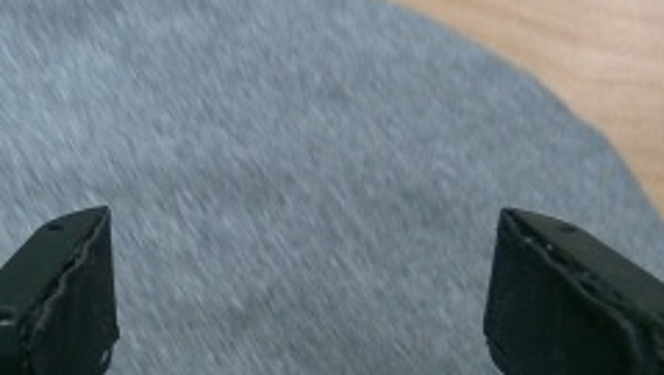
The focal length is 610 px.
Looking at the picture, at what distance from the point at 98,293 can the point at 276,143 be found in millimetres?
85

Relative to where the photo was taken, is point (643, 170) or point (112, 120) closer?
point (112, 120)

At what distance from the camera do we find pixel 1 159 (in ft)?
0.485

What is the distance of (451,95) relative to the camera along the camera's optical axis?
180 millimetres

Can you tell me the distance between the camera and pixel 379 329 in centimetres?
14.1

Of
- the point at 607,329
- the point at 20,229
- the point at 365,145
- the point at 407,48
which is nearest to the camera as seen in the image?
the point at 607,329

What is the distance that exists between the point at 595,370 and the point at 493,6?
0.158m

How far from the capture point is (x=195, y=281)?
14.1 centimetres

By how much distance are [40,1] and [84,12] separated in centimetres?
1.4

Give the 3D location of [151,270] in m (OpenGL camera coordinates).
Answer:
(-0.044, -0.020, -0.141)

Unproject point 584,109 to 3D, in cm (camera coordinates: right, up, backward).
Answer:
(7.4, 2.3, -19.1)

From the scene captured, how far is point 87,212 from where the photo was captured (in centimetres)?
9.2

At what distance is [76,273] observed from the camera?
0.252 feet

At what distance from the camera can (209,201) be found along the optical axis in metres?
0.153

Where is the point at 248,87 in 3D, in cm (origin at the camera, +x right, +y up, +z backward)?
(-2.4, 2.9, -17.3)

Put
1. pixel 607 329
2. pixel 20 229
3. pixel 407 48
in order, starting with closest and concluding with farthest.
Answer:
pixel 607 329 → pixel 20 229 → pixel 407 48

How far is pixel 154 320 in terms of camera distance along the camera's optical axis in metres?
0.134

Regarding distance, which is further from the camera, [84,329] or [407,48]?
[407,48]

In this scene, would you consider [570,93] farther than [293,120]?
Yes

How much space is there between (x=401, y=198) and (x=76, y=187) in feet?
0.276

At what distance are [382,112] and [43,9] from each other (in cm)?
10.6

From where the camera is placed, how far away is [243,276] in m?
0.143

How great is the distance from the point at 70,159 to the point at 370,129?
0.267 feet
